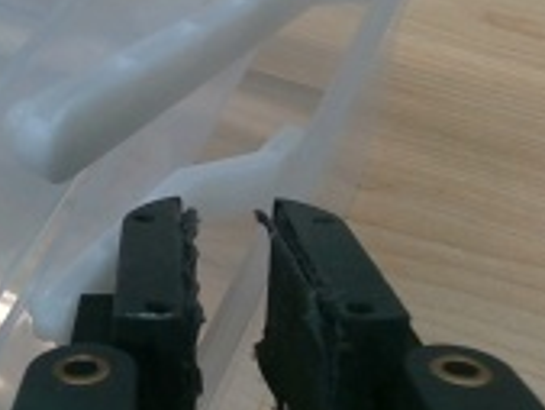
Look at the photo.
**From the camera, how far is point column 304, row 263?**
4 inches.

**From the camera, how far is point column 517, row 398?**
3 inches.

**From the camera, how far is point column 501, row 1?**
11 inches.

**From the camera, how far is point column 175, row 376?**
3 inches.

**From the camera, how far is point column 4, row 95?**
10 inches.

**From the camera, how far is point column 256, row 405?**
8 inches.

